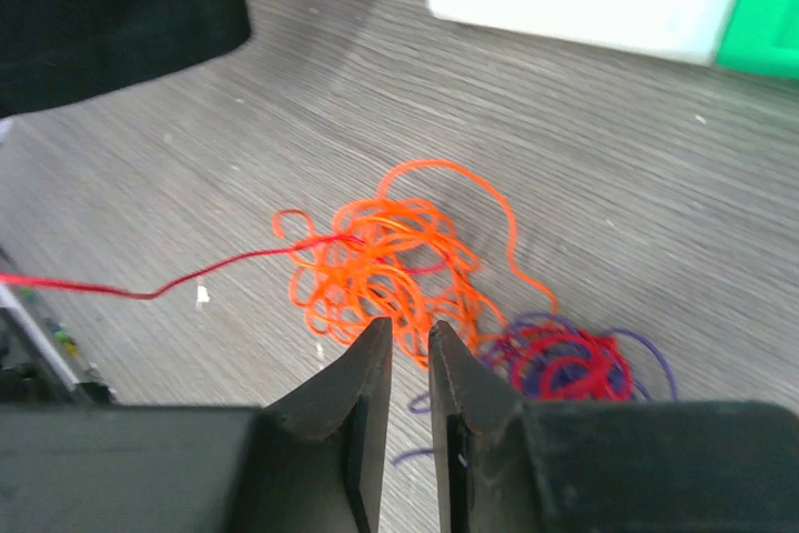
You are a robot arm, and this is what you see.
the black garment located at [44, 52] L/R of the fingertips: Left
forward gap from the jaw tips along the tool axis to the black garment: 10.0 cm
